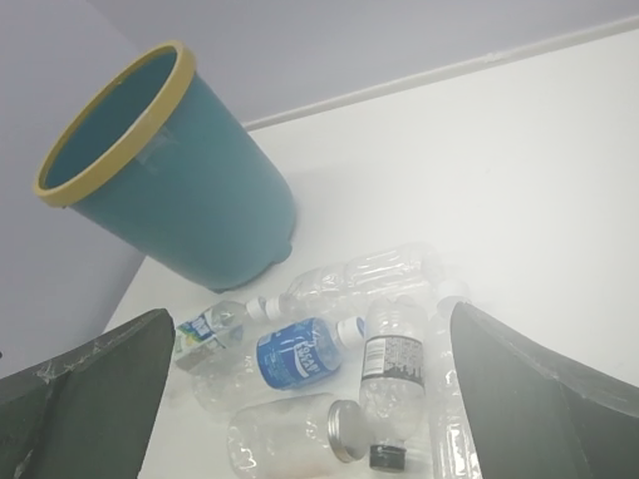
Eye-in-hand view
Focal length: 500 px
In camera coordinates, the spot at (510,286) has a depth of 47.0 cm.
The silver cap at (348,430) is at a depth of 42.3 cm.
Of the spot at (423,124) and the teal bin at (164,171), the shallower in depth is the teal bin at (164,171).
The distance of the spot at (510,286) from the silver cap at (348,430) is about 20.4 cm.
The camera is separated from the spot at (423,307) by 48.1 cm.
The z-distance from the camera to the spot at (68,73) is 87.3 cm.
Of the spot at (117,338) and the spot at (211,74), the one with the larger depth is the spot at (211,74).
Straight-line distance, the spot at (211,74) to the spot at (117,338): 94.3 cm.
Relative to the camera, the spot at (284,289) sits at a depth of 65.9 cm.
